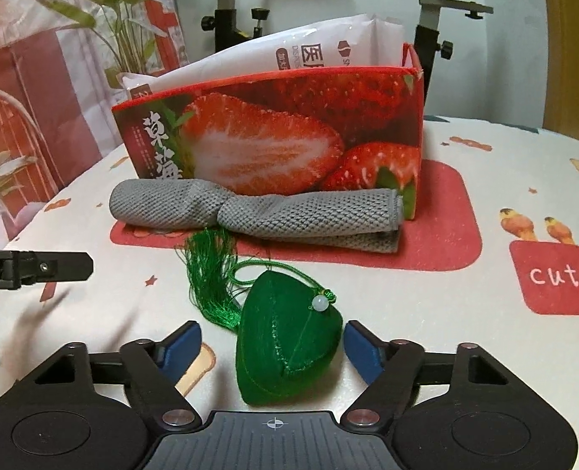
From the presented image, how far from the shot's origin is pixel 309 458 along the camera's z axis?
0.044 m

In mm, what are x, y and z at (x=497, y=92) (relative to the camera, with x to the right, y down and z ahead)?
(677, -468, 769)

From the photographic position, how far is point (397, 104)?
0.199m

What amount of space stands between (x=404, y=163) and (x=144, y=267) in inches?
9.51

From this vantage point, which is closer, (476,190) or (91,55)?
(476,190)

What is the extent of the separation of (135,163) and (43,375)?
31.8 centimetres

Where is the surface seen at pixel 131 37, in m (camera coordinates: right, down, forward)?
(-0.367, -0.479, 0.567)

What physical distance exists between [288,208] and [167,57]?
0.722 meters

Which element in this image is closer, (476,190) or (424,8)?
(476,190)

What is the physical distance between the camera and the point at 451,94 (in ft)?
3.148

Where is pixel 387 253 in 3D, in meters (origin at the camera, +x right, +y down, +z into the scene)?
(0.075, 0.014, 0.232)

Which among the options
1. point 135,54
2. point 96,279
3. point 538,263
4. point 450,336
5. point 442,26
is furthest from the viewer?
point 442,26

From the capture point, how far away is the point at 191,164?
0.301m

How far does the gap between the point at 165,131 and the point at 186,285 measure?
0.157 metres

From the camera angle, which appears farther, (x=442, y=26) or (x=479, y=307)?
(x=442, y=26)

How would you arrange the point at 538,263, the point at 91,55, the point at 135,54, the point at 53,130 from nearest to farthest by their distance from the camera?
the point at 538,263 < the point at 53,130 < the point at 91,55 < the point at 135,54

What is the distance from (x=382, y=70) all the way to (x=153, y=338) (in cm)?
24.8

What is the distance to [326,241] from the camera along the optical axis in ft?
0.791

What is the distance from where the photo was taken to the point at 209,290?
222 millimetres

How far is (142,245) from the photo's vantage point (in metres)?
0.294

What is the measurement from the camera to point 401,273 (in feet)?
0.707

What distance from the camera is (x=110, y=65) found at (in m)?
0.538

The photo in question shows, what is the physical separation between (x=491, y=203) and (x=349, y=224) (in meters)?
0.163
